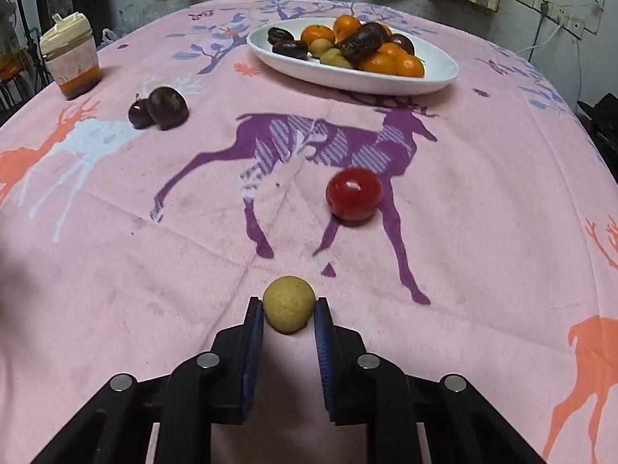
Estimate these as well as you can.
Of the red fruit near (353, 190) and the round dark fruit near (398, 39), is the round dark fruit near (398, 39) the one that isn't nearer the camera? yes
Suppose a radar at the camera lens pinged once. Would the echo off the round dark fruit near (398, 39) arrive after the echo off the red fruit near (353, 190)? yes
